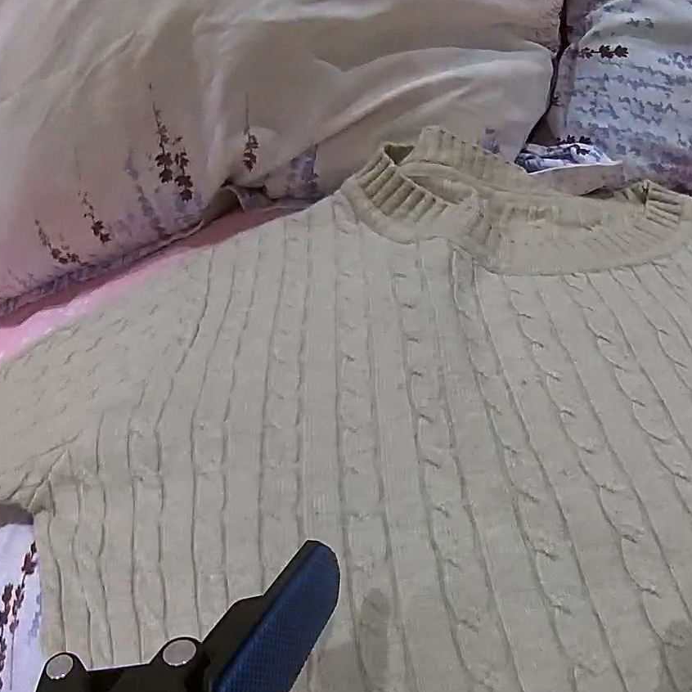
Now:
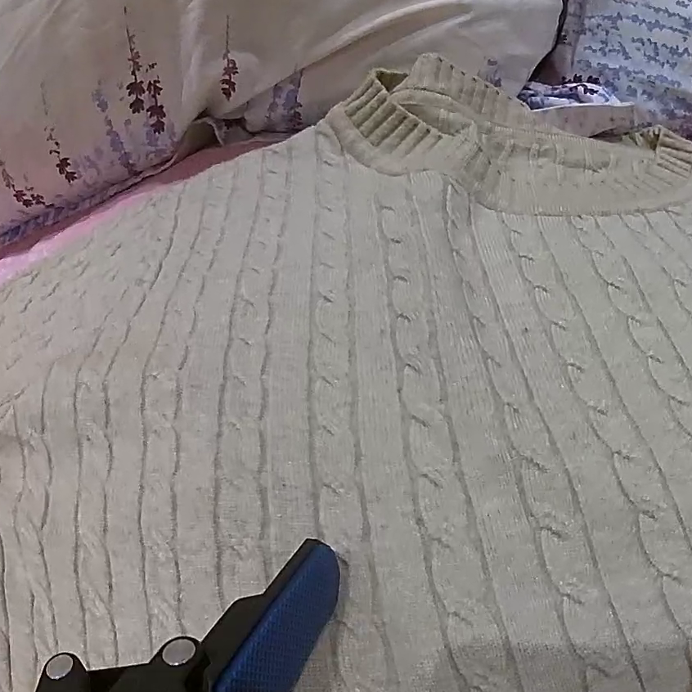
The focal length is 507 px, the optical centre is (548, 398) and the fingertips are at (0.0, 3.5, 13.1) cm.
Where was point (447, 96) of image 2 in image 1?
[449, 167]
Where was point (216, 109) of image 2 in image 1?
[239, 178]
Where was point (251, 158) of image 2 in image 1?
[274, 226]
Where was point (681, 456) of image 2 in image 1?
[659, 487]
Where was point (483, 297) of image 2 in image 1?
[486, 352]
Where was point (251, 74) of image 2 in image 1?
[270, 147]
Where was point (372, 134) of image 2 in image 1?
[384, 204]
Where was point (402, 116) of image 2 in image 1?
[409, 187]
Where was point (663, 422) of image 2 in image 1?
[644, 457]
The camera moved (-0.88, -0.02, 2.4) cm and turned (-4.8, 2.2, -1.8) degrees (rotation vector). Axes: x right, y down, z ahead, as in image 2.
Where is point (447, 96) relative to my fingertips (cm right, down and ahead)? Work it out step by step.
Match in image 1: (449, 167)
Lens distortion: too large to triangulate
Estimated depth ≈ 20.6 cm
Right of the camera ≈ -4.8 cm
Down from the camera ≈ -14.3 cm
Offset = (right, down, depth) - fingertips = (-4.8, -14.3, 20.6) - (0.0, 3.5, 13.1) = (-4.8, -17.8, 7.5) cm
Is that point where the fingertips would close? no
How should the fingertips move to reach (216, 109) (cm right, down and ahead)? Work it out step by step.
Match in image 1: (239, 178)
Lens distortion: too large to triangulate
Estimated depth ≈ 19.1 cm
Right of the camera ≈ -17.5 cm
Down from the camera ≈ -15.2 cm
Offset = (right, down, depth) - fingertips = (-17.5, -15.2, 19.1) - (0.0, 3.5, 13.1) = (-17.5, -18.7, 6.0) cm
Is that point where the fingertips would close? no
